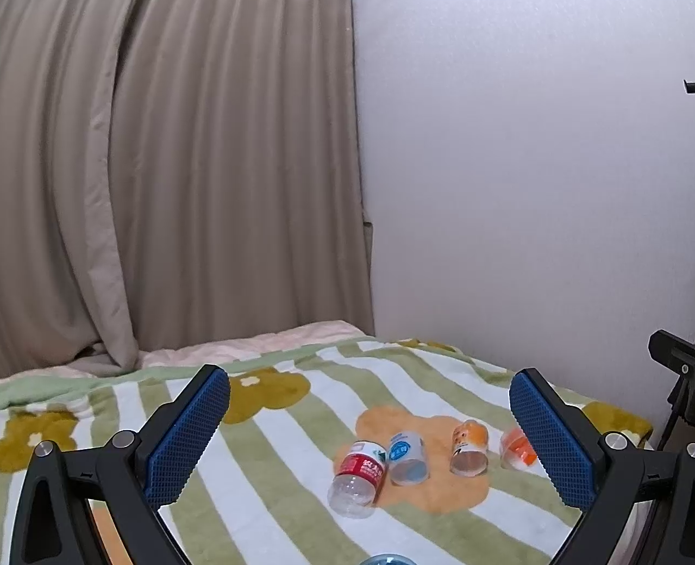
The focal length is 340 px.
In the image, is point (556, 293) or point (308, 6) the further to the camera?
point (308, 6)

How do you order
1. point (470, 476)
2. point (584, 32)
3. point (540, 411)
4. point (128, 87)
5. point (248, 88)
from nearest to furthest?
point (540, 411), point (470, 476), point (584, 32), point (128, 87), point (248, 88)

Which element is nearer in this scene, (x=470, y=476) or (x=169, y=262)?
(x=470, y=476)

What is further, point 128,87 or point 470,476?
point 128,87

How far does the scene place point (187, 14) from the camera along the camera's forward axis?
845 millimetres

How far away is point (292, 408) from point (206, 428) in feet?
1.873

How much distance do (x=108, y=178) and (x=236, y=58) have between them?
63.6 cm

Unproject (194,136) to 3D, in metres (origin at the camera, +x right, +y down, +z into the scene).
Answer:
(-0.540, -0.498, 1.001)

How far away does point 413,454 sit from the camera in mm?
436

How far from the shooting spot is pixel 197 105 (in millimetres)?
983

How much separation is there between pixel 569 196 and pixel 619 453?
0.817 m

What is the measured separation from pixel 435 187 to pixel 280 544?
1014 millimetres

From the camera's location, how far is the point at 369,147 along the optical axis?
4.136 ft

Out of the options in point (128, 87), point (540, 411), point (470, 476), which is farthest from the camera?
point (128, 87)

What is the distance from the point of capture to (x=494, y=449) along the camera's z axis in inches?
18.45

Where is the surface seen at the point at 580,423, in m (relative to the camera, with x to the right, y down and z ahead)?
(0.062, 0.039, 0.069)

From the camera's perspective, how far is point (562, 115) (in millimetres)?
635

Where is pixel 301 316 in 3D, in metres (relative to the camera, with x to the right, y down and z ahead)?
(-0.183, 0.135, 1.317)

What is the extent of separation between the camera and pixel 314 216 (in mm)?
1271

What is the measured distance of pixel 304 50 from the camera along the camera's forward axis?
45.14 inches

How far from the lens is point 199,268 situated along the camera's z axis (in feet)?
3.540

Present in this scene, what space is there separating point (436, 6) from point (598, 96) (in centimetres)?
68.6

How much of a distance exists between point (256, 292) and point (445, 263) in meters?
0.667
